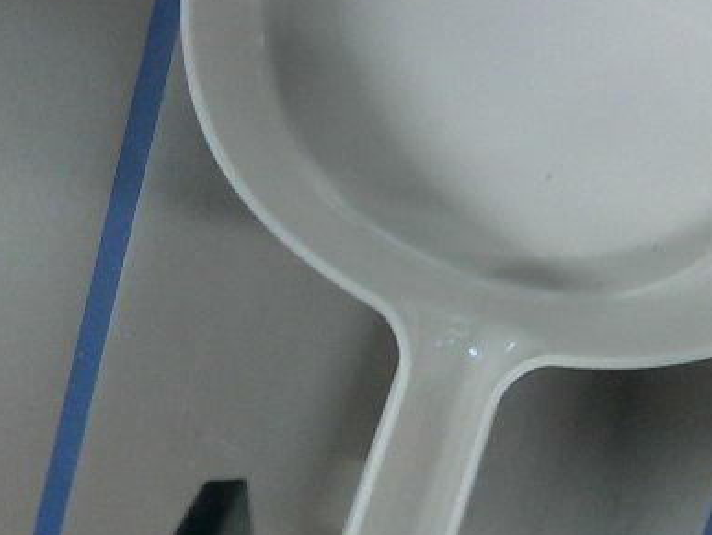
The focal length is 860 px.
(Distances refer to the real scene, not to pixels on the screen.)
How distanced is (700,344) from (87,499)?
218mm

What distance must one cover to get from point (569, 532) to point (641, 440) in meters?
0.042

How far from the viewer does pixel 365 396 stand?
0.983 feet

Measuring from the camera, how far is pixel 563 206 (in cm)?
28.2

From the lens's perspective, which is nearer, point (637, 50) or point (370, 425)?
point (637, 50)

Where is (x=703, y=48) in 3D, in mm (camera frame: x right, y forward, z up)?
(112, 272, 71)

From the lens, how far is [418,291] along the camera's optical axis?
260mm

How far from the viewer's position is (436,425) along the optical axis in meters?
0.239

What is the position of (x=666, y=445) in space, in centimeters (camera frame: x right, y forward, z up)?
(10.8, 28.9, -6.2)

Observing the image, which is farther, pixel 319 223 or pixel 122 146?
pixel 122 146

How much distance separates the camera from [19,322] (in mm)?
313

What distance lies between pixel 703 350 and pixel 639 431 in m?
0.052

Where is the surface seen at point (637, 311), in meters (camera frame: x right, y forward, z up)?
(0.091, 0.271, -0.014)

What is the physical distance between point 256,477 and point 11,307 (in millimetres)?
103

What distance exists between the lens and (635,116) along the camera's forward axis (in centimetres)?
27.7

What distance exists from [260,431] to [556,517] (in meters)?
0.109

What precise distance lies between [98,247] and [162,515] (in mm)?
98

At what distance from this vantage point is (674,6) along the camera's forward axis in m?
0.272

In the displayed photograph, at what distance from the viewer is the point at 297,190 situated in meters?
0.281

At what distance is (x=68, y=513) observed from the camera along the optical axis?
1.043 ft
